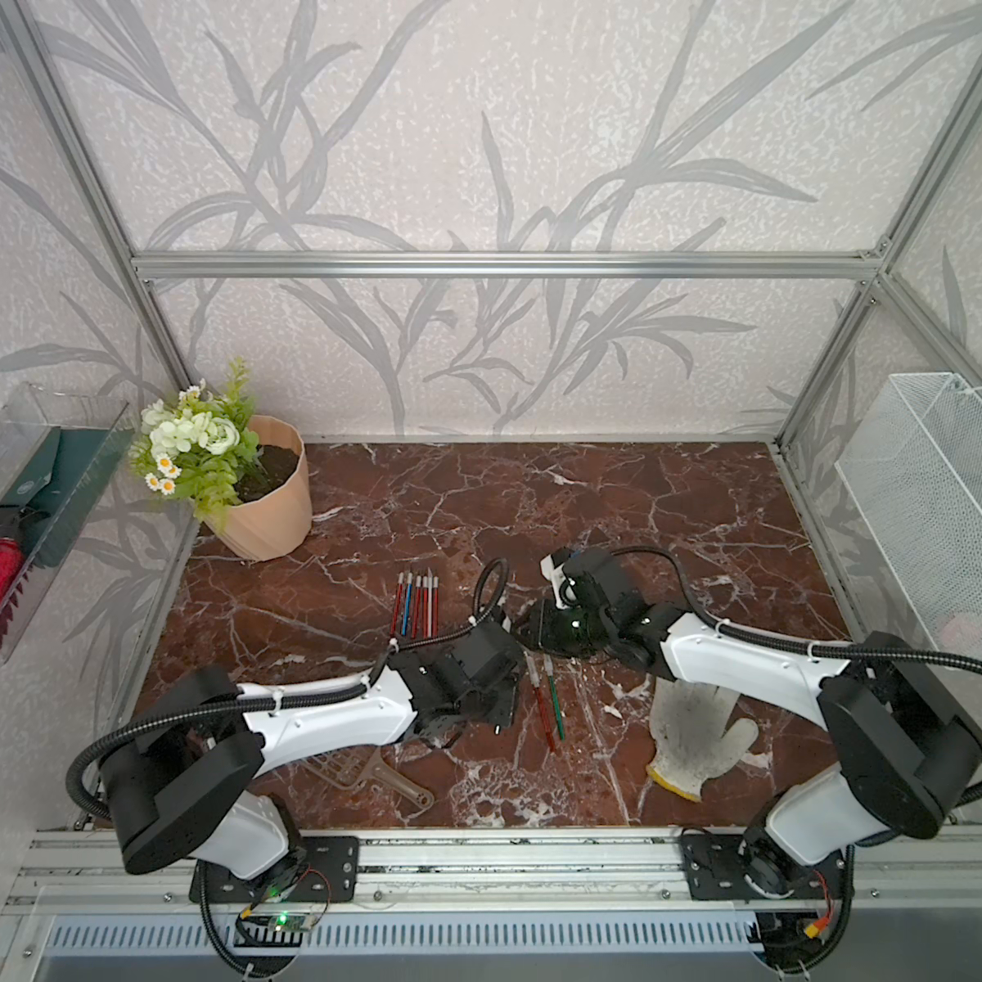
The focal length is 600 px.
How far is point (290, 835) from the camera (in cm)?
64.8
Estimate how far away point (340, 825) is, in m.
0.787
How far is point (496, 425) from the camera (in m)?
1.253
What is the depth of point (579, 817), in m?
0.793
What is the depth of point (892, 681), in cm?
49.9
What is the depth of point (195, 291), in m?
1.015
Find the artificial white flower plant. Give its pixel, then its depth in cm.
(196, 439), 80.3 cm
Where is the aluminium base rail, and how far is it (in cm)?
(45, 872), 76.3 cm
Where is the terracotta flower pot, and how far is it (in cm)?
(273, 515), 91.5 cm
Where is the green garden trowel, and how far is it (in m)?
(66, 469), 0.754 m
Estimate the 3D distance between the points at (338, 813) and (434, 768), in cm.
13.7
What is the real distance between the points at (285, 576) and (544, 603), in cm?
48.4
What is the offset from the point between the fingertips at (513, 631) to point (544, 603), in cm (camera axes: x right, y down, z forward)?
3.5, -5.7, -8.9
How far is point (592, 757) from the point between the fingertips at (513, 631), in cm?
20.3
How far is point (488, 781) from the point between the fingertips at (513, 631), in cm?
20.4
